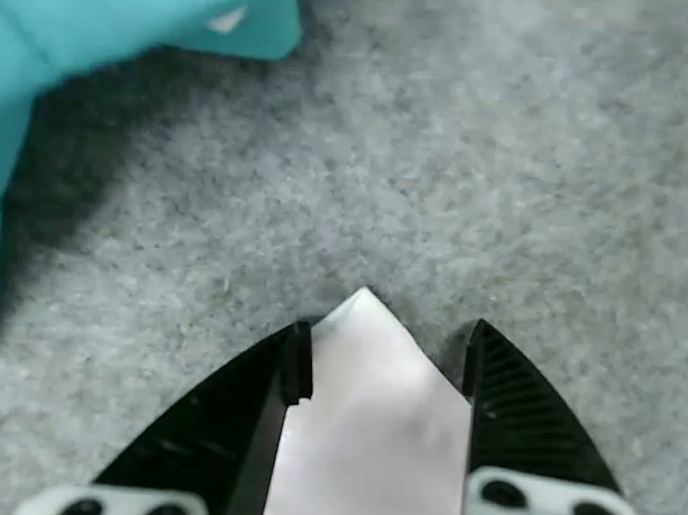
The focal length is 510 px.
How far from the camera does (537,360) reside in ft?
0.427

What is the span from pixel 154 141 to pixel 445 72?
2.32 inches

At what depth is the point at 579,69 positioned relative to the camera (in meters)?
0.102

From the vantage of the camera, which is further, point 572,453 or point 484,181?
point 484,181

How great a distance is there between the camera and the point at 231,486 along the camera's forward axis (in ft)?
0.260

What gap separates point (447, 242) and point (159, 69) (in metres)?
0.069

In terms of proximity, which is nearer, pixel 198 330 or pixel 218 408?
pixel 218 408

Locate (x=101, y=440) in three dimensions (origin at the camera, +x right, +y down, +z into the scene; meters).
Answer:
(-0.063, 0.047, 0.131)

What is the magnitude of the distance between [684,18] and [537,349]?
0.077 m

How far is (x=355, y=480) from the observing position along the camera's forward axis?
0.453 feet

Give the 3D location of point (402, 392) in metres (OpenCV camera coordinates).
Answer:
(0.015, 0.034, 0.128)

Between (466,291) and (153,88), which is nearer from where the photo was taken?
(153,88)

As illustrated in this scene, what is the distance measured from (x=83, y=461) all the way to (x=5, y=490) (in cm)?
2.6

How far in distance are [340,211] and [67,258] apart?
0.060 meters

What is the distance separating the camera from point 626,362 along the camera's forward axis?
0.132 m

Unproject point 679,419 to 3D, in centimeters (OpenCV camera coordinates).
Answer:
(9.1, 4.4, 14.2)

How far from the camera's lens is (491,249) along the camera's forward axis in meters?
0.116

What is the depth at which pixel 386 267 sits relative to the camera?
0.116m

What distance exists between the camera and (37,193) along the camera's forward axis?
104mm

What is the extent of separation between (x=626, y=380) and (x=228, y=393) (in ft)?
0.335

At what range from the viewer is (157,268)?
0.369 ft
